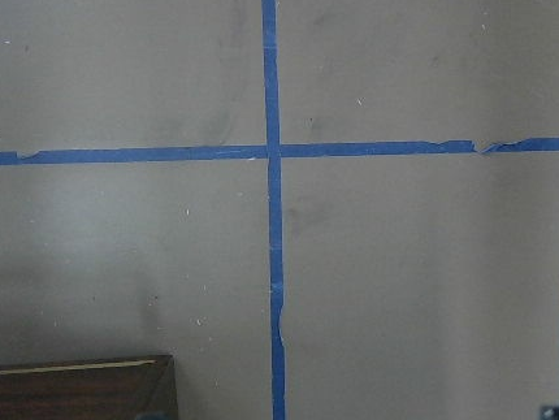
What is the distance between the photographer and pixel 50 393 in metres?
0.425

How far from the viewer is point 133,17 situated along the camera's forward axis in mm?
446

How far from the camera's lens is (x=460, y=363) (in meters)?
0.476

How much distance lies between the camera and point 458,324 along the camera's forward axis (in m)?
0.473

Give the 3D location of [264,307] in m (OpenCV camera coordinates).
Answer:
(-0.011, 0.076, 0.470)

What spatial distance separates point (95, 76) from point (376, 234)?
0.794 ft

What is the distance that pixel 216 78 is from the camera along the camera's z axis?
0.452m

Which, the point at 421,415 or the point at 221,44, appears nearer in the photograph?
the point at 221,44

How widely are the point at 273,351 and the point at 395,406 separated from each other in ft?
0.353

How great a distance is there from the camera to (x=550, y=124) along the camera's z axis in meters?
0.457

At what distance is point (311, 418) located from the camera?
480 millimetres

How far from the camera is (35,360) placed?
0.473m

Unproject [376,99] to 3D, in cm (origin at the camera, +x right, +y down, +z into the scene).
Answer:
(7.3, -8.4, 45.4)

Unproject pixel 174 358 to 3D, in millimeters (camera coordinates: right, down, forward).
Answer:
(-81, 115, 474)

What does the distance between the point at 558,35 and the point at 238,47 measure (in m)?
0.243

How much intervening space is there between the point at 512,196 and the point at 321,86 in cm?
17.1

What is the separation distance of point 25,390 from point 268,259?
0.636ft

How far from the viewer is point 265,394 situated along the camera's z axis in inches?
18.79

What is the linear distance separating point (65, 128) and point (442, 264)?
0.305 m
